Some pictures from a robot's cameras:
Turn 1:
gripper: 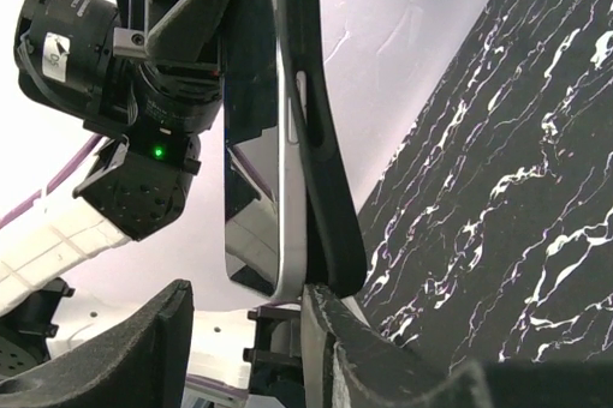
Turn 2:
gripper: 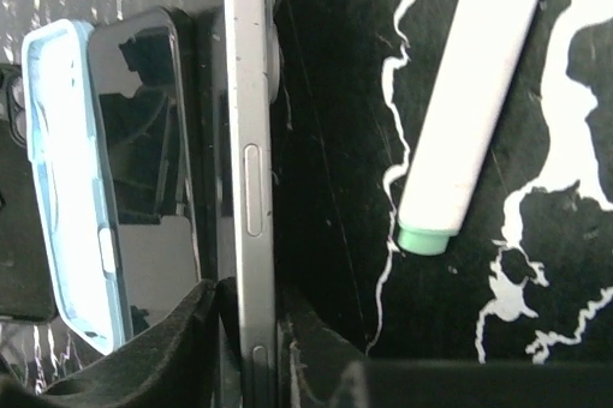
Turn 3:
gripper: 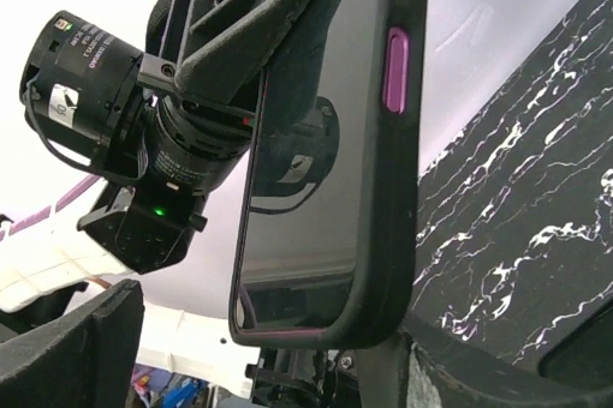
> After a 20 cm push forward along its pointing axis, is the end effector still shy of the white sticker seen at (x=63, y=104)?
no
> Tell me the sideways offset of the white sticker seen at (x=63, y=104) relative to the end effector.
left by 10.1 cm
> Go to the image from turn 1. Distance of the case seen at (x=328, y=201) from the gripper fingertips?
approximately 3.6 cm
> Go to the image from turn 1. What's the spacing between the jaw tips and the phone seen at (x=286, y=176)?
approximately 3.6 cm
